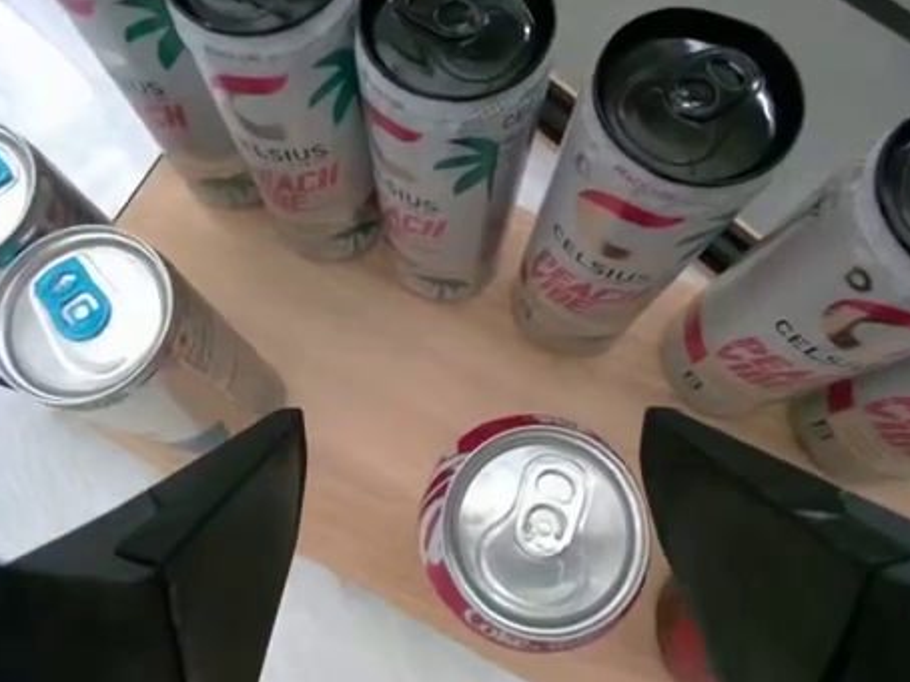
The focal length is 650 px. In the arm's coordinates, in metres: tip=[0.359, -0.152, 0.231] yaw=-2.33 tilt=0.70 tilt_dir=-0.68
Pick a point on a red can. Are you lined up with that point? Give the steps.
Red can: pixel (538, 524)
Where the gripper would land if lowered vertically: (469, 490)
Error right in the picture ≈ 0.018 m
Error up in the picture ≈ -0.009 m
Picture right, in the arm's axes = (cos(yaw), sin(yaw)) = (cos(-2.33), sin(-2.33)) = (-0.688, -0.725)
Picture up, in the arm's axes = (-sin(yaw), cos(yaw)) = (0.725, -0.688)
Move = error right * picture right + error up * picture up = 0.018 * (-0.688, -0.725) + (-0.009) * (0.725, -0.688) = (-0.019, -0.007) m
Target = tip + move = (0.359, -0.152) + (-0.019, -0.007) = (0.340, -0.159) m
Length of the move = sqrt((-0.019)^2 + (-0.007)^2) = 0.02025 m
Lined up (within 0.02 m)? 0.02025 >= 0.02, so no
